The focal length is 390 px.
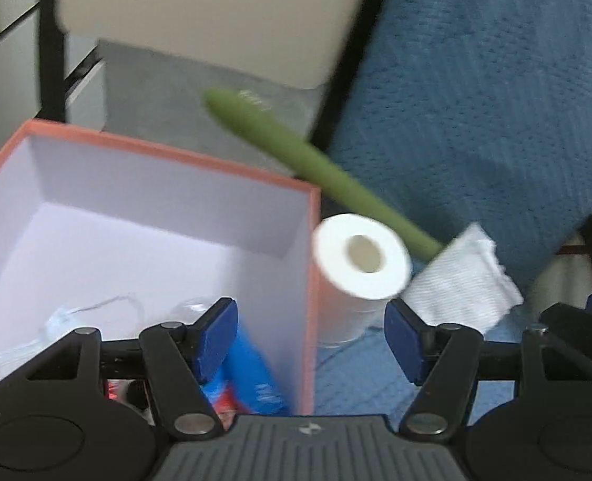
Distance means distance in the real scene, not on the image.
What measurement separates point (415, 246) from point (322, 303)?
14.0 cm

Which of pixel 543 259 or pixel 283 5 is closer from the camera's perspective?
pixel 283 5

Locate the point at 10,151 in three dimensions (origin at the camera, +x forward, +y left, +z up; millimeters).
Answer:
(298, 277, 79)

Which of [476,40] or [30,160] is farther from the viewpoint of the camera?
[30,160]

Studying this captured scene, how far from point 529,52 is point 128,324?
46.1 cm

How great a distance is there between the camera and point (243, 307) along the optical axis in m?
0.41

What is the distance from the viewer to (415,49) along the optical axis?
0.962ft

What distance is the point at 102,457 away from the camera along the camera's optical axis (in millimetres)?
50

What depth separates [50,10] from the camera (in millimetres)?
297

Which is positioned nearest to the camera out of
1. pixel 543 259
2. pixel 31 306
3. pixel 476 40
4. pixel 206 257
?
pixel 476 40

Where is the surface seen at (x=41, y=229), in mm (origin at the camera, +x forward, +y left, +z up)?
(377, 287, 7)

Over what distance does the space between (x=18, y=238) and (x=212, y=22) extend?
30.7cm

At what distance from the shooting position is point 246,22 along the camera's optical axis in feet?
1.01

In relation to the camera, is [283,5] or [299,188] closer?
[283,5]

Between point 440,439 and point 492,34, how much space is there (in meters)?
0.34

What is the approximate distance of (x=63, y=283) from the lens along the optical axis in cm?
35.3

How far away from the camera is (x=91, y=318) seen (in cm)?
34.3

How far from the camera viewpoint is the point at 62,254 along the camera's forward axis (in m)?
0.37

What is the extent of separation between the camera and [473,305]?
42.8 centimetres

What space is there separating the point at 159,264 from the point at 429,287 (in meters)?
0.30

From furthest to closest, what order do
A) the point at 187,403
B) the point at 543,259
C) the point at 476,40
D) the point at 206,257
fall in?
1. the point at 543,259
2. the point at 206,257
3. the point at 476,40
4. the point at 187,403

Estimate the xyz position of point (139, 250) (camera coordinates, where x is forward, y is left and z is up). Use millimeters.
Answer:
(406, 170, -12)

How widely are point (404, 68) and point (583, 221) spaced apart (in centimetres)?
34.0
